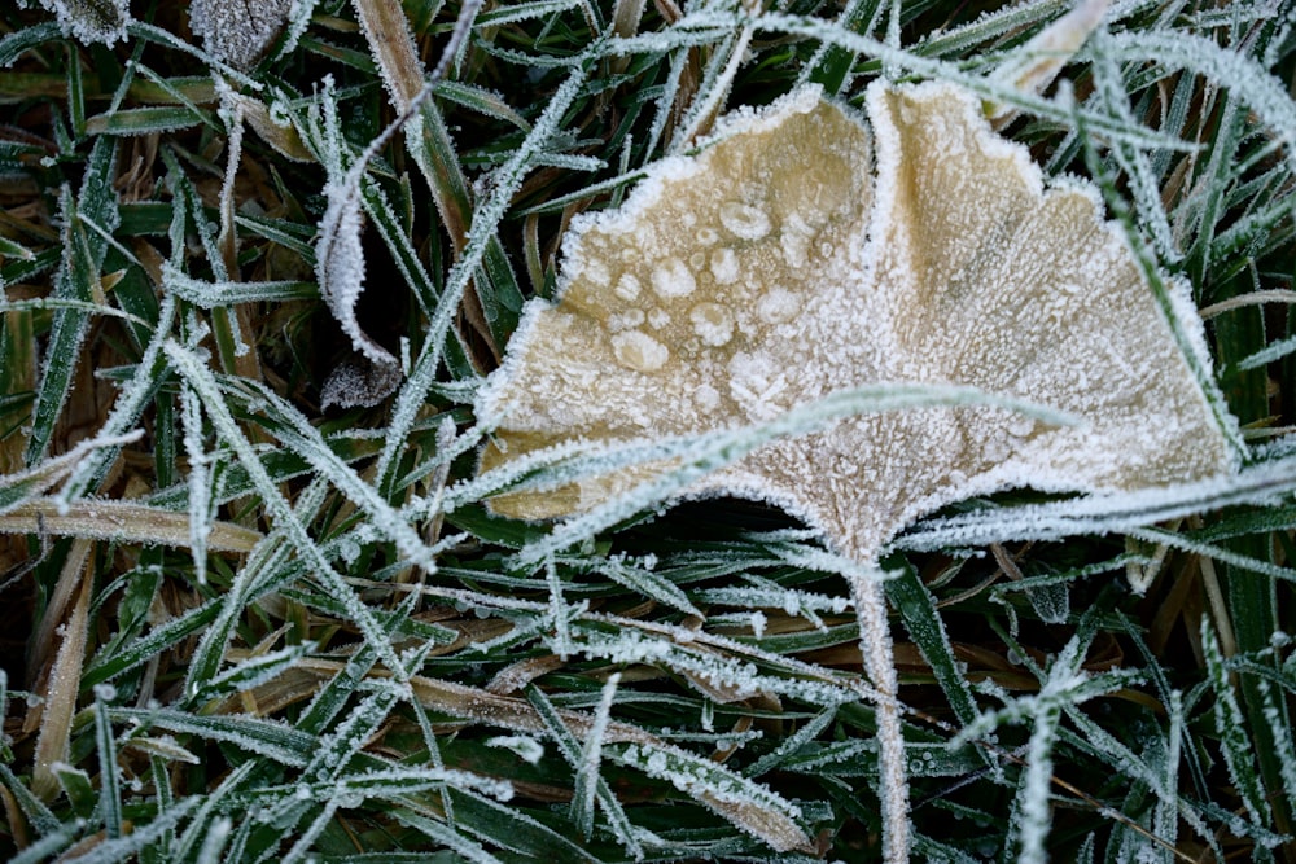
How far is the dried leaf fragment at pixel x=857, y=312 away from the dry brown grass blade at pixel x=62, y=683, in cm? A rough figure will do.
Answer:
8 centimetres
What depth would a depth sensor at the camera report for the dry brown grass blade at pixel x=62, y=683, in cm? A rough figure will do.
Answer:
14 centimetres
